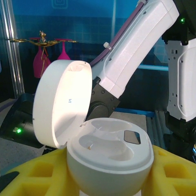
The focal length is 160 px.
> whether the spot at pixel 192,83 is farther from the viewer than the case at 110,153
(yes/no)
yes
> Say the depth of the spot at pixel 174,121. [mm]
402 mm
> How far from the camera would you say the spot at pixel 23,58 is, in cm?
84.3 cm
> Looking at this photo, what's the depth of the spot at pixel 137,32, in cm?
24.3 cm
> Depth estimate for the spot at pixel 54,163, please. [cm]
7.5 cm
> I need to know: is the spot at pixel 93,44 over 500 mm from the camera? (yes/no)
yes
